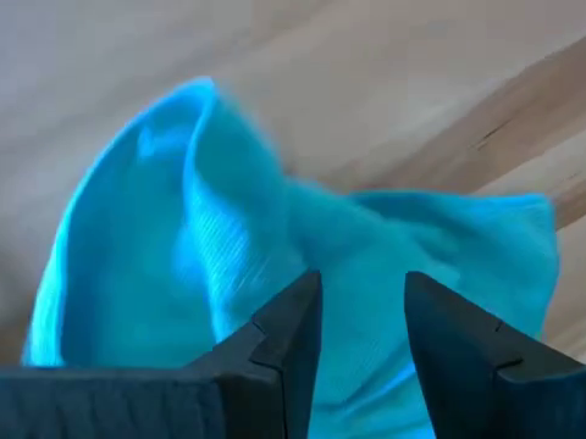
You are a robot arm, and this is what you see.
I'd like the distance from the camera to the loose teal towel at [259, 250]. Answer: approx. 5.6 inches
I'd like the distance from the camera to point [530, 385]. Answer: approx. 1.9 inches
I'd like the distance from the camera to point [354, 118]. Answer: approx. 7.3 inches
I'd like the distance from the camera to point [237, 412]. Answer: approx. 1.5 inches
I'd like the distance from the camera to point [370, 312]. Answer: approx. 7.0 inches
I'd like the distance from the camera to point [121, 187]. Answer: approx. 6.6 inches
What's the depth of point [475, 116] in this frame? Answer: approx. 7.4 inches
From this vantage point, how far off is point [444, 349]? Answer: approx. 3.0 inches
